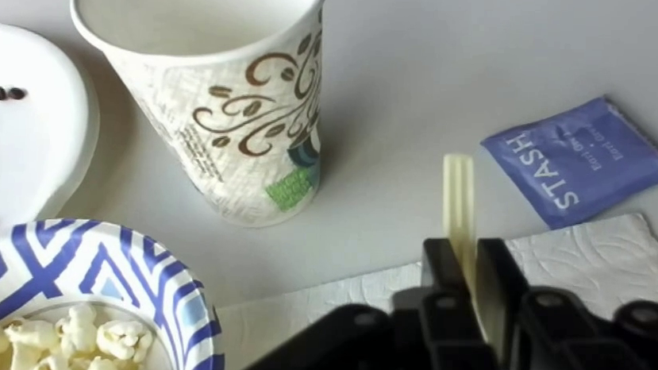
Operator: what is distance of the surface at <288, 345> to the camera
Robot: 0.111 meters.
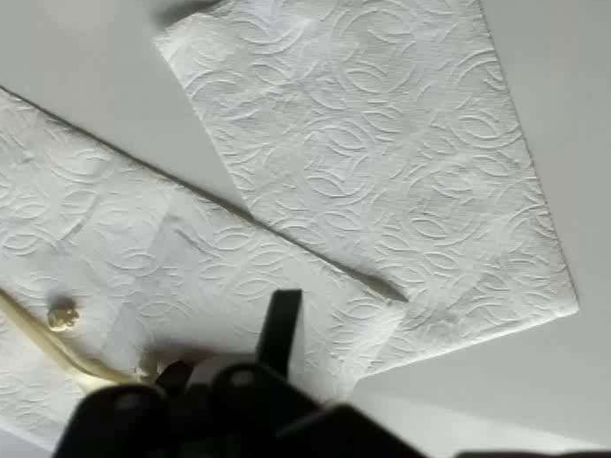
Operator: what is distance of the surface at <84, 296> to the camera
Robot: 0.490 meters.
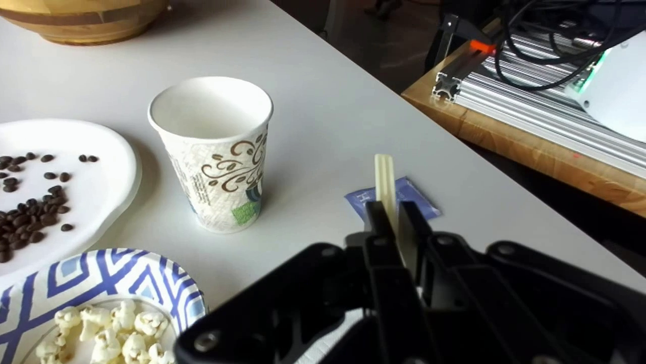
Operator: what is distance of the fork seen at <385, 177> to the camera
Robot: 0.177 meters.
